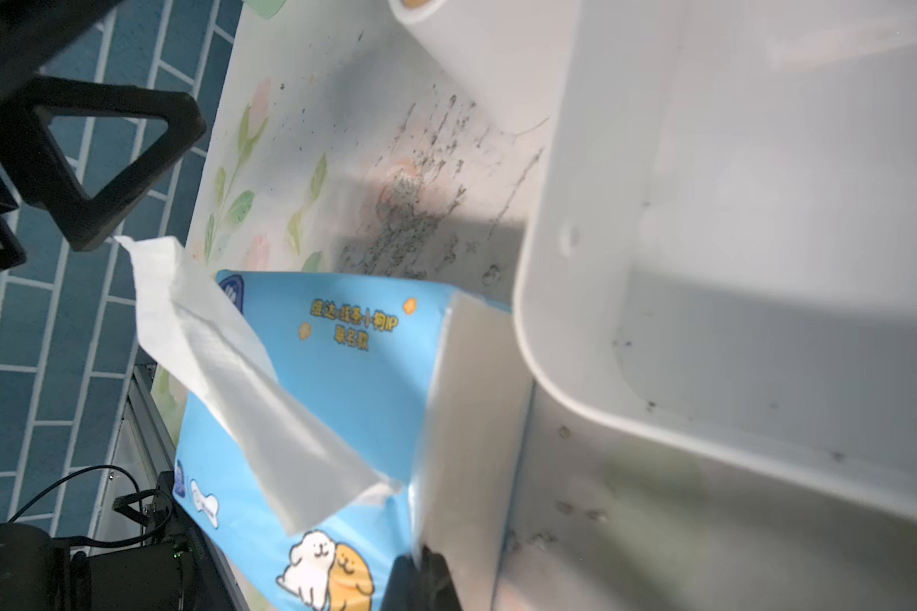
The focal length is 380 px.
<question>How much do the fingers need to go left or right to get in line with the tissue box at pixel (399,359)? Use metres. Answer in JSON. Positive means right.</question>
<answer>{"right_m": -0.004}</answer>
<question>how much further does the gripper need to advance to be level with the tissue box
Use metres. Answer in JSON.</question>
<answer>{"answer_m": 0.027}</answer>
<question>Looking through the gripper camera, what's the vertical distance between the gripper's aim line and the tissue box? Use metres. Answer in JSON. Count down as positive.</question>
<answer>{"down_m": -0.041}</answer>
